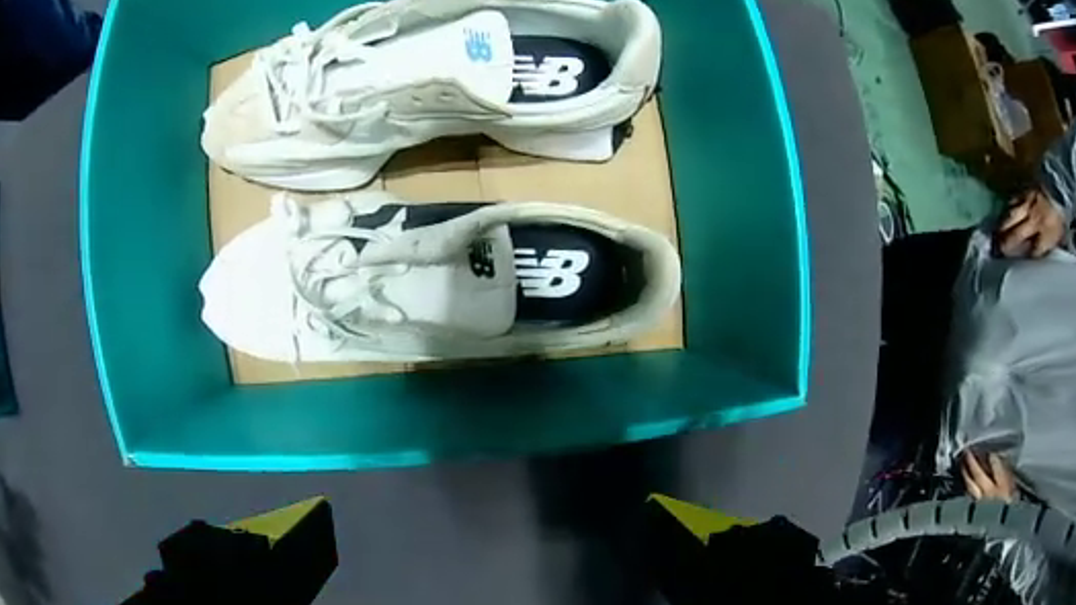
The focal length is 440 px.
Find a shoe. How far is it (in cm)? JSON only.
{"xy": [353, 277], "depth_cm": 20.9}
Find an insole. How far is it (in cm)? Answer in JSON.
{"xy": [554, 66], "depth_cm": 22.8}
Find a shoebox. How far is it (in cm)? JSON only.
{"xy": [189, 405], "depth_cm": 23.9}
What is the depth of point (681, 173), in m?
0.272
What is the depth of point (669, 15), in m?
0.220
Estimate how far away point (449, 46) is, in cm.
20.5
